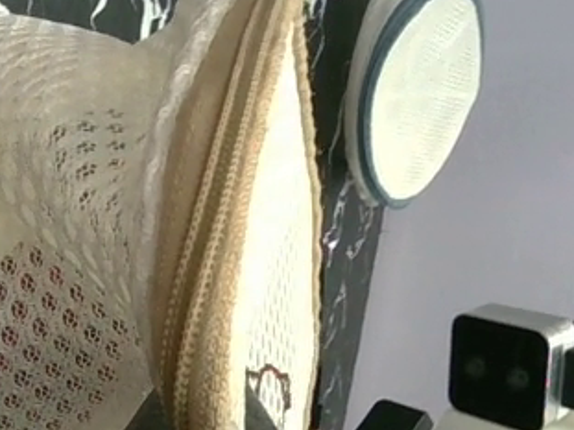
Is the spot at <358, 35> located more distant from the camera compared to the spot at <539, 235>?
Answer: no
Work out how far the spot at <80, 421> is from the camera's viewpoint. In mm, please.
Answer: 144 millimetres
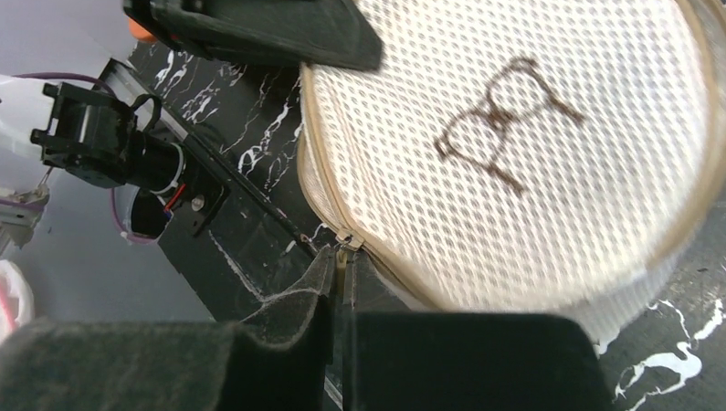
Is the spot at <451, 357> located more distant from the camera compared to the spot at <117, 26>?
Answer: no
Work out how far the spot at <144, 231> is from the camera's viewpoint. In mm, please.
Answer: 496 millimetres
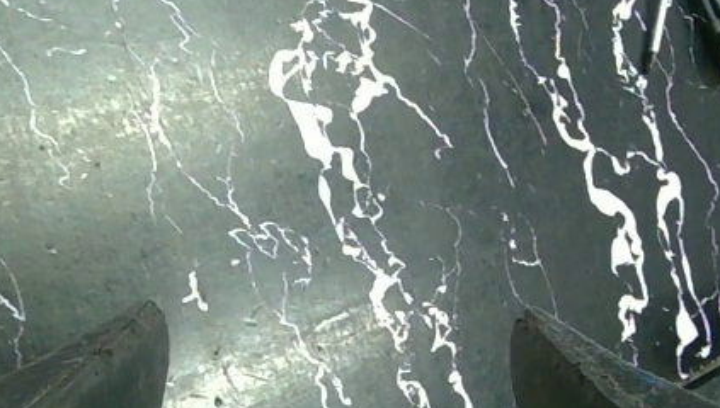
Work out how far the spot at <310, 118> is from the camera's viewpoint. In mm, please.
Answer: 313 millimetres
